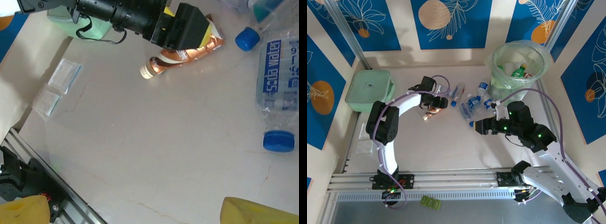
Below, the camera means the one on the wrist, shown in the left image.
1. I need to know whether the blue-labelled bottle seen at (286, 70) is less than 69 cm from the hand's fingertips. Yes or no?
yes
